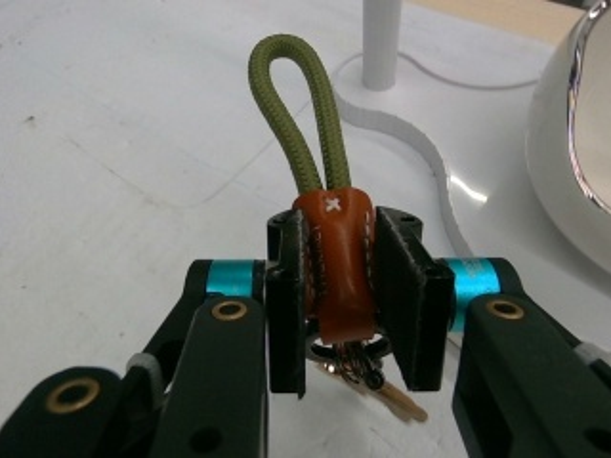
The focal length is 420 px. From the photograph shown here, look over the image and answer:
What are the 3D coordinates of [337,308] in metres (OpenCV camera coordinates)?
(0.007, 0.017, 0.090)

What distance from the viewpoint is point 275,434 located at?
0.172m

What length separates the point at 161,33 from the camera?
0.332 m

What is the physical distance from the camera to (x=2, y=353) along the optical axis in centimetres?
20.2

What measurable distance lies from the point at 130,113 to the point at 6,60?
14.9 cm

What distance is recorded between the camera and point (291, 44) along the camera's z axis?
13.2 cm

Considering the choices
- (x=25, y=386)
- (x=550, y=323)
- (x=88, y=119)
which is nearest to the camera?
(x=550, y=323)

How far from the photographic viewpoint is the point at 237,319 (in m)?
0.066

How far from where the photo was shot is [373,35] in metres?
0.223

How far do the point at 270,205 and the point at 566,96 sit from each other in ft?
0.475

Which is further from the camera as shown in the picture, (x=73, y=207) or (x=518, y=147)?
(x=73, y=207)

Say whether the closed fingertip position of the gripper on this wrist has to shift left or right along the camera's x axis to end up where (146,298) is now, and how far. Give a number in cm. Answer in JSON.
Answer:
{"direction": "left", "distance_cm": 8.8}

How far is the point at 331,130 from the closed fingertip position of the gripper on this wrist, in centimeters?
3.4

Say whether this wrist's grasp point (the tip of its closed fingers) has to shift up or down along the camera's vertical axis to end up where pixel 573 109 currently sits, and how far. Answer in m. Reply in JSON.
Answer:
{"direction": "up", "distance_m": 0.046}

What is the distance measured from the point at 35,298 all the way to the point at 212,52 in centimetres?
20.9

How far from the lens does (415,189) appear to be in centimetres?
22.8

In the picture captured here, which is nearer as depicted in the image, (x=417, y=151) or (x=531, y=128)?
(x=531, y=128)

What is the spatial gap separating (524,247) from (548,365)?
14.9 centimetres

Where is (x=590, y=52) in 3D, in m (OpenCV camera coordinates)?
(0.111, -0.068, 0.162)

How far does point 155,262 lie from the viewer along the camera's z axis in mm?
221

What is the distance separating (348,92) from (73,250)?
0.608 ft

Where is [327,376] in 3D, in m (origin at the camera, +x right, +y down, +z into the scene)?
(0.009, 0.065, 0.182)

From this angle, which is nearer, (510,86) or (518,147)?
(518,147)

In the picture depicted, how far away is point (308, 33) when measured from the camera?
0.311 metres

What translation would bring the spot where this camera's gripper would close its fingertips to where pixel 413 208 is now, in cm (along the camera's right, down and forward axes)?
(5.1, -1.7, 10.9)

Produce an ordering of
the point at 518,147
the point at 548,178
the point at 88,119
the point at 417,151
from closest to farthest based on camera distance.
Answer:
the point at 548,178 < the point at 518,147 < the point at 417,151 < the point at 88,119

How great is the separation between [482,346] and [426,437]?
0.123 metres
